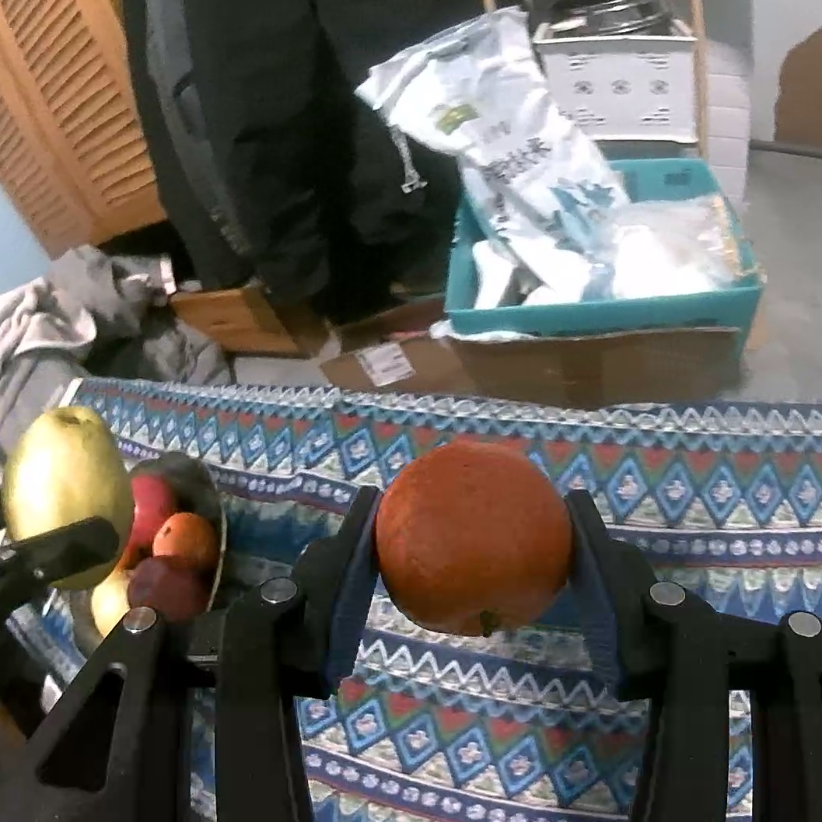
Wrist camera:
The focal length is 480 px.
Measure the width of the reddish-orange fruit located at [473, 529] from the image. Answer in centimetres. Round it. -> 4 centimetres
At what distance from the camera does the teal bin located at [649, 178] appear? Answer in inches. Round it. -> 24 inches
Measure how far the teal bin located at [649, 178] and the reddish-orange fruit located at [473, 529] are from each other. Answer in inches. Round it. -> 26 inches
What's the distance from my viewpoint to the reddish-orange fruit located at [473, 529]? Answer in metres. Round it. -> 0.09 metres
